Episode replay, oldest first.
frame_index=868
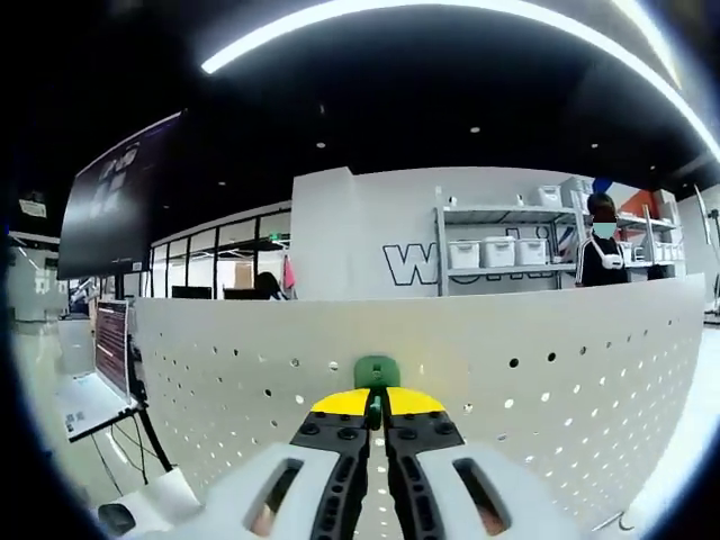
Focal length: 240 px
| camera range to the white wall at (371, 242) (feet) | 8.9 |
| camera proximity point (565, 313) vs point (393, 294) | point (565, 313) |
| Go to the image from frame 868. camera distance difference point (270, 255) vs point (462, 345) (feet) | 11.0 |
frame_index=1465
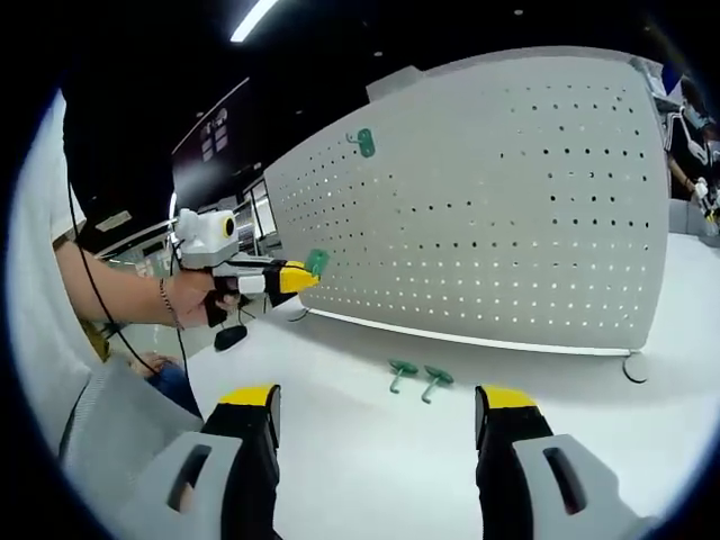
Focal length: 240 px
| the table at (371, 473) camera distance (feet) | 0.6 |
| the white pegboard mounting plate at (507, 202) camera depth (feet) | 0.8 |
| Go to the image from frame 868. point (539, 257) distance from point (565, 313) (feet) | 7.1 |
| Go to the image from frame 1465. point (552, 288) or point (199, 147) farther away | point (199, 147) |
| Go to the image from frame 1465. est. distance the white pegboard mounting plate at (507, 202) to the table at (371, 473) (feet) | 1.1 |
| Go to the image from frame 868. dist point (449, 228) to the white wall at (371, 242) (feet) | 2.9 |
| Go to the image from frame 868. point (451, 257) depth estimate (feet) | 6.3 |
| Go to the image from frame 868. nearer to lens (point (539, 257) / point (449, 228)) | point (539, 257) |
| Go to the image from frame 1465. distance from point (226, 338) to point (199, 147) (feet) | 2.5 |
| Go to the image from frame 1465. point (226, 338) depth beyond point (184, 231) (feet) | 0.9 |
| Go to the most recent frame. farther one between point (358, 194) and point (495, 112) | point (358, 194) |
